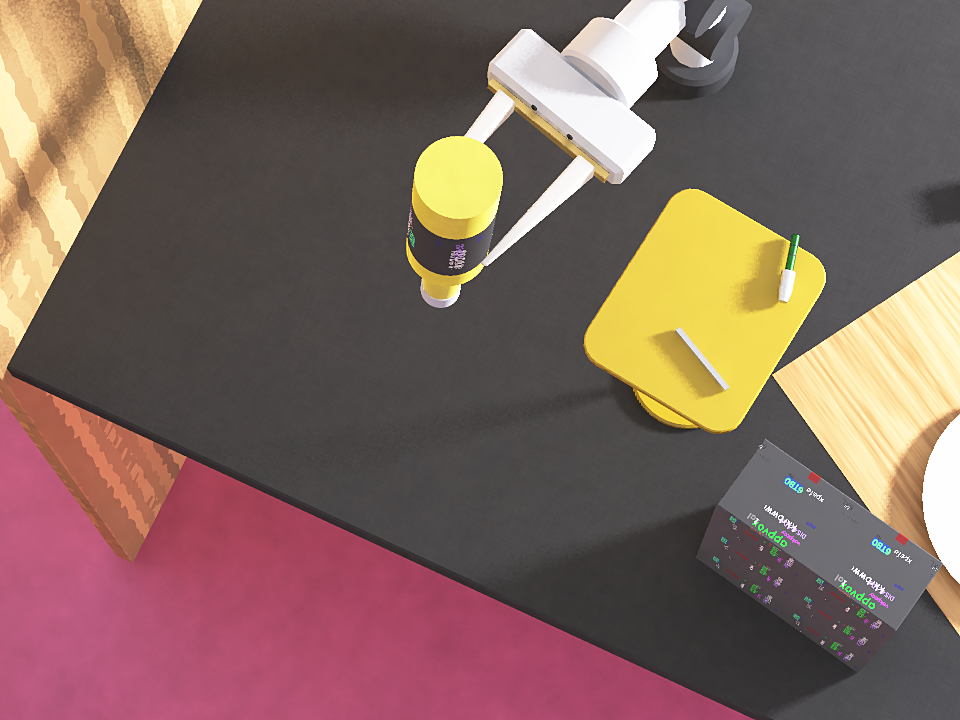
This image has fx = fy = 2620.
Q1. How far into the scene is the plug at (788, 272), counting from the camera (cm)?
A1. approx. 196 cm

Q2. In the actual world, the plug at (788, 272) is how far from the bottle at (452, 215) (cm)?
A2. approx. 32 cm

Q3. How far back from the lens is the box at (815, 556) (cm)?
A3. approx. 190 cm

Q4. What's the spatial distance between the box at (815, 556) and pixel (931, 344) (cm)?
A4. approx. 32 cm

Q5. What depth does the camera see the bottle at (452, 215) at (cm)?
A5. approx. 176 cm

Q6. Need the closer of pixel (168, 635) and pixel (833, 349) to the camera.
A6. pixel (833, 349)

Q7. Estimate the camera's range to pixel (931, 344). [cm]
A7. approx. 215 cm

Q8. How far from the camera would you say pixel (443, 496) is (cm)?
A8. approx. 212 cm

